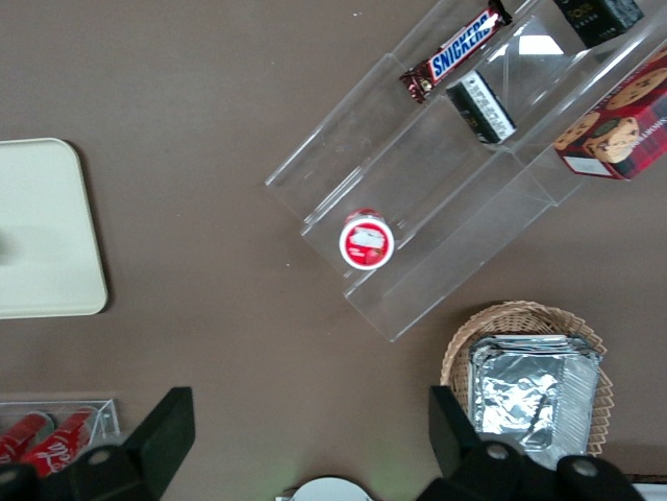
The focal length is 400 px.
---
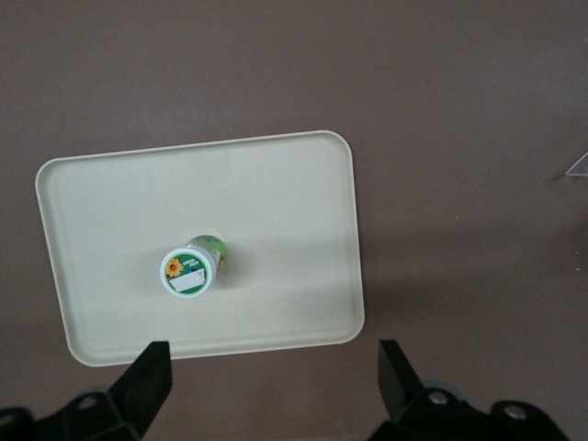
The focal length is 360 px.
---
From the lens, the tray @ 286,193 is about 435 mm away.
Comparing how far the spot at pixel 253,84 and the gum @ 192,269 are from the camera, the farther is the spot at pixel 253,84.
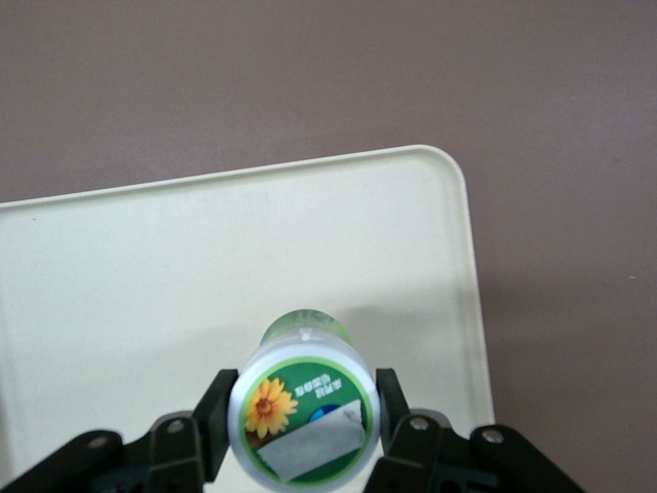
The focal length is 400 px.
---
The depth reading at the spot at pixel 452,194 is 309 mm.
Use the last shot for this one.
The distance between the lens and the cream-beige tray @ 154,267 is 311 mm.
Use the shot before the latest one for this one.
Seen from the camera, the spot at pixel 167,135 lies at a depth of 426 mm.
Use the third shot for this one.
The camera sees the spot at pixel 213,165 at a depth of 310 mm.
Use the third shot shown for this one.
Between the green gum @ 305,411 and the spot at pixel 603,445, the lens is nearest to the green gum @ 305,411.
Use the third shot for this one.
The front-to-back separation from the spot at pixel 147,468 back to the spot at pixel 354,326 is 226 mm.
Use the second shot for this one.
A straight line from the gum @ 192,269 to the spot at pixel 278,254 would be 127 mm long.
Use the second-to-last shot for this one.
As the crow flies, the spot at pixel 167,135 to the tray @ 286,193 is 159 mm.
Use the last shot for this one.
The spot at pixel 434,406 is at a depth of 315 mm.
